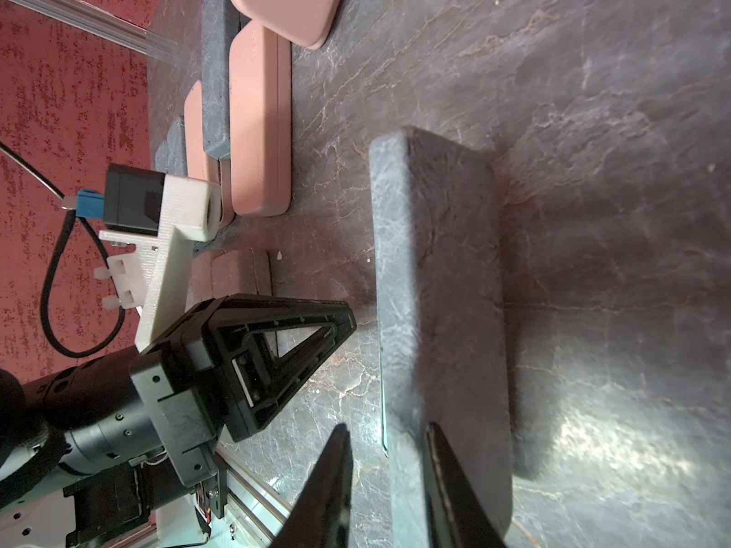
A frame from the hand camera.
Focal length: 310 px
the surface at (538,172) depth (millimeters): 144
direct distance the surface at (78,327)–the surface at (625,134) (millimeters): 864
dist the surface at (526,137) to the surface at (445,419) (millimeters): 129
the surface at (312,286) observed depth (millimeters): 280
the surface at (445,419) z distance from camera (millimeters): 108
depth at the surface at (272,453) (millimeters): 342
